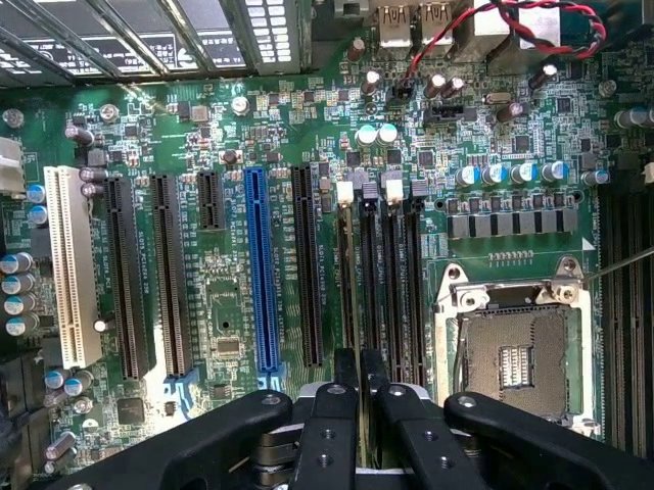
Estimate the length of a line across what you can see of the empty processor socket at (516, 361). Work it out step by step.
Real span ≈ 5.0 cm
Endpoints: (464, 360), (565, 362)
Span in the image = √((565 - 464)² + (362 - 360)²) = 101 px
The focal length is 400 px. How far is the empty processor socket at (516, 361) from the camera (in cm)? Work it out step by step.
Distance from the camera = focal length × real span / span in the image = 400 × 5.0 / 101 = 19.8 cm
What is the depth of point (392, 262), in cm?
18.5
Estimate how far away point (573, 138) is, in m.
0.189
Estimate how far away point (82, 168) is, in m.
0.180
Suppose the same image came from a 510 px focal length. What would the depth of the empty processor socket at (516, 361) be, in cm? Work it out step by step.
Distance from the camera = focal length × real span / span in the image = 510 × 5.0 / 101 = 25.2 cm
